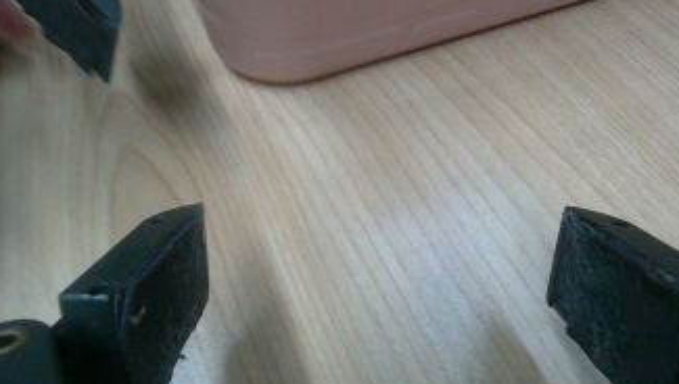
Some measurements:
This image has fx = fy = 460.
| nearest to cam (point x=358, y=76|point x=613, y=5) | point x=358, y=76 |
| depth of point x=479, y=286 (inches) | 4.7 |
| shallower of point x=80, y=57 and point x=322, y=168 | point x=80, y=57 |
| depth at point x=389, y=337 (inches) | 4.4 |
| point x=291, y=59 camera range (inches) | 6.0 |
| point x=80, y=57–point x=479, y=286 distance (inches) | 4.8 |
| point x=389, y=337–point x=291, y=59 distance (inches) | 3.7 |
